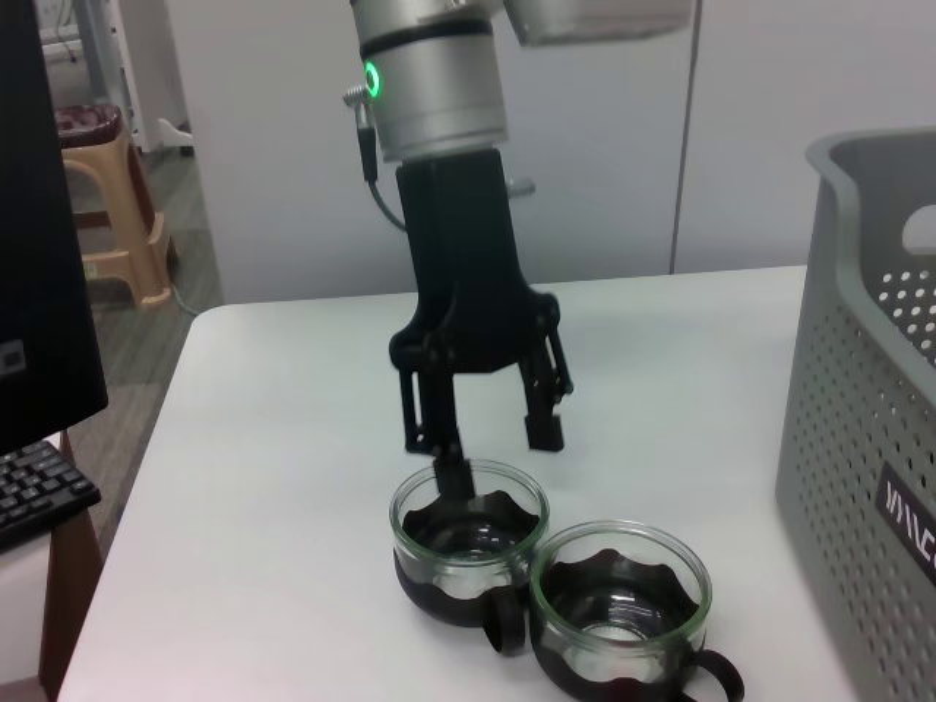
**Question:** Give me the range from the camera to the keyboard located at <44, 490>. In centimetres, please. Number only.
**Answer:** 80

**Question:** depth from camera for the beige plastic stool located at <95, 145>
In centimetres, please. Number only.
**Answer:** 221

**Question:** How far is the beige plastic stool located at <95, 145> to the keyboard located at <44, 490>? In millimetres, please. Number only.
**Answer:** 1653

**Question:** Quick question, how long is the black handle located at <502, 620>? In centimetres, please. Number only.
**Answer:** 3

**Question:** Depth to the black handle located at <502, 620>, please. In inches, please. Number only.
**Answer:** 15

